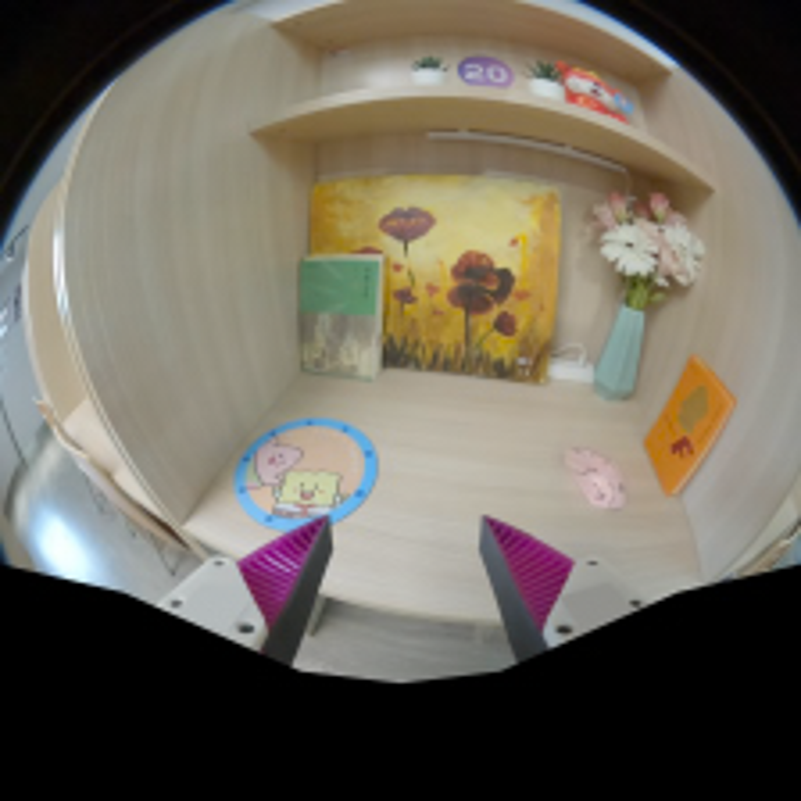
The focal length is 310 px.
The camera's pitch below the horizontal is 36 deg.
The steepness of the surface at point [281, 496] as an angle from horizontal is 0 deg.
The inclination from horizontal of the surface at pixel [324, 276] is 77 deg.
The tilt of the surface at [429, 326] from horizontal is 78 deg.
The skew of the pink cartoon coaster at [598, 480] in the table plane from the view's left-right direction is 68 deg.
